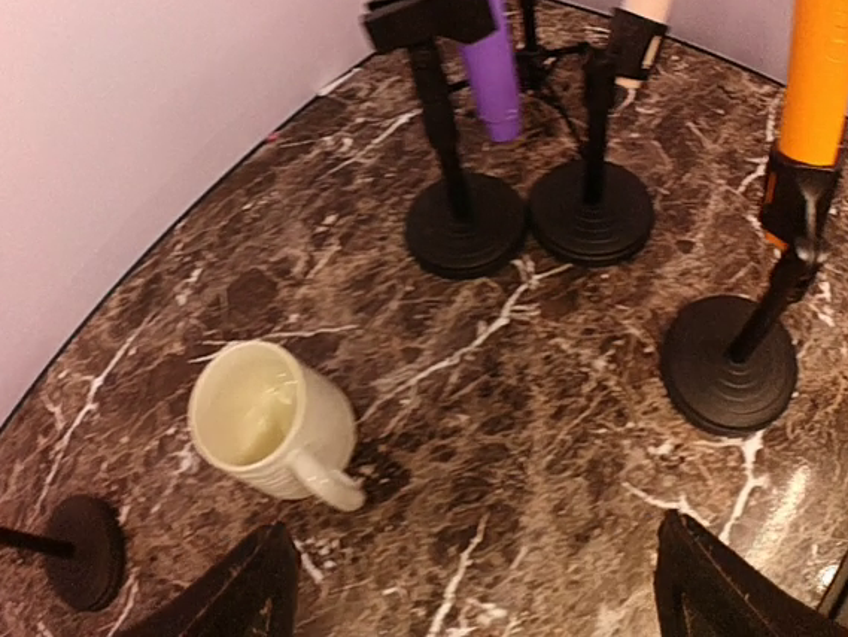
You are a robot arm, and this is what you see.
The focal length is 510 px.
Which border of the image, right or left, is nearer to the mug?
left
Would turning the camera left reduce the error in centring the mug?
yes
